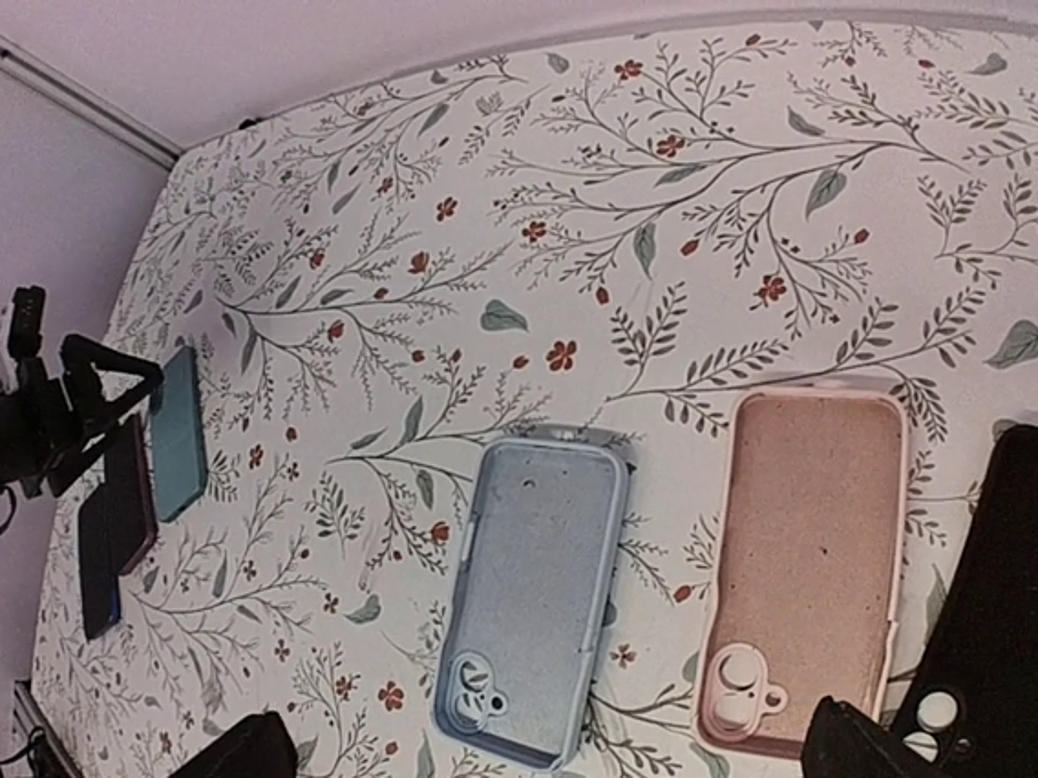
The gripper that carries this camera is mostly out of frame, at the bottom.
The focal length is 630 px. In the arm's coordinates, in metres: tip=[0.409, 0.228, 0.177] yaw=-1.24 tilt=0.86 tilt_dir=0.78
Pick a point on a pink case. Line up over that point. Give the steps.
Pink case: at (801, 625)
Spot straight below the gripper: (731, 670)
Offset right in the picture ≈ 0.030 m
Offset up in the picture ≈ 0.016 m
Picture right, in the arm's axes = (cos(yaw), sin(yaw)) = (cos(-1.24), sin(-1.24)) = (0.325, -0.946)
Picture up, in the arm's axes = (-sin(yaw), cos(yaw)) = (0.946, 0.325)
Move = offset right * picture right + offset up * picture up = 0.030 * (0.325, -0.946) + 0.016 * (0.946, 0.325) = (0.025, -0.023) m
Goal = tip + move = (0.409, 0.228) + (0.025, -0.023) = (0.434, 0.205) m
Length of the move = sqrt(0.025^2 + (-0.023)^2) = 0.034 m
Lined up before the move (within 0.02 m)? 0.034 >= 0.02, so no
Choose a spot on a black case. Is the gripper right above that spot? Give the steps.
Black case: at (1024, 638)
Spot straight below the gripper: (731, 670)
Offset right in the picture ≈ 0.122 m
Offset up in the picture ≈ -0.002 m
Picture right, in the arm's axes = (cos(yaw), sin(yaw)) = (cos(-1.24), sin(-1.24)) = (0.325, -0.946)
Picture up, in the arm's axes = (-sin(yaw), cos(yaw)) = (0.946, 0.325)
Move = offset right * picture right + offset up * picture up = 0.122 * (0.325, -0.946) + (-0.002) * (0.946, 0.325) = (0.038, -0.116) m
Goal = tip + move = (0.409, 0.228) + (0.038, -0.116) = (0.447, 0.112) m
Length of the move = sqrt(0.038^2 + (-0.116)^2) = 0.122 m
Lined up (within 0.02 m)? 0.122 >= 0.02, so no
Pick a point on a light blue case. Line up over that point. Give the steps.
Light blue case: at (541, 537)
Spot straight below the gripper: (731, 670)
Offset right in the picture ≈ -0.084 m
Offset up in the picture ≈ 0.064 m
Picture right, in the arm's axes = (cos(yaw), sin(yaw)) = (cos(-1.24), sin(-1.24)) = (0.325, -0.946)
Picture up, in the arm's axes = (-sin(yaw), cos(yaw)) = (0.946, 0.325)
Move = offset right * picture right + offset up * picture up = -0.084 * (0.325, -0.946) + 0.064 * (0.946, 0.325) = (0.033, 0.100) m
Goal = tip + move = (0.409, 0.228) + (0.033, 0.100) = (0.442, 0.328) m
Length of the move = sqrt(0.033^2 + 0.100^2) = 0.105 m
Lined up before the move (within 0.02 m)? 0.105 >= 0.02, so no
